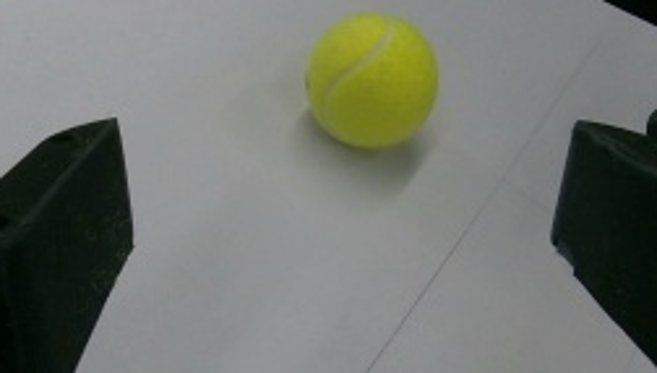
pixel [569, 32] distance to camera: 0.427 m
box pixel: not found
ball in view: true
